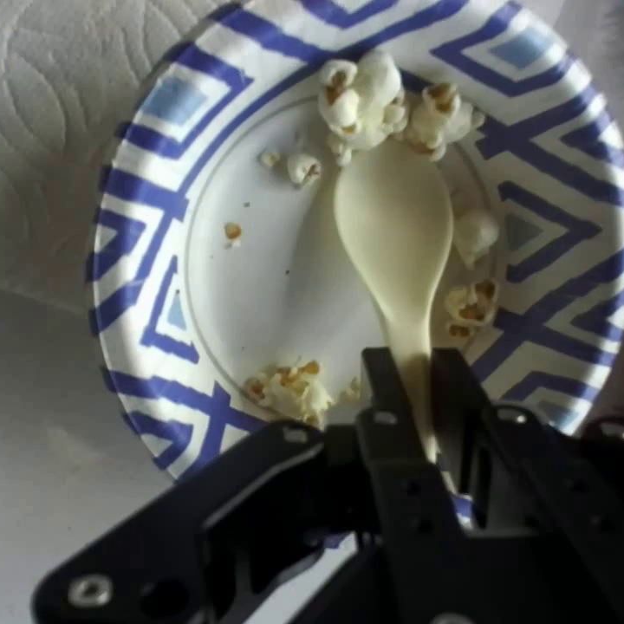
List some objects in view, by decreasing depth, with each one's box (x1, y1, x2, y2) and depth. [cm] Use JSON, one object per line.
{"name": "white popcorn piece", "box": [444, 279, 499, 337], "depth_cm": 20.3}
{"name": "white popcorn piece", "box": [453, 208, 499, 270], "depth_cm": 19.8}
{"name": "white popcorn piece", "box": [245, 361, 334, 427], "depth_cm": 18.6}
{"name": "white popcorn piece", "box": [287, 153, 322, 188], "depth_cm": 18.0}
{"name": "white popcorn piece", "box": [404, 82, 485, 161], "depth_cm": 17.9}
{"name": "white popcorn piece", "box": [319, 49, 408, 166], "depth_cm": 16.9}

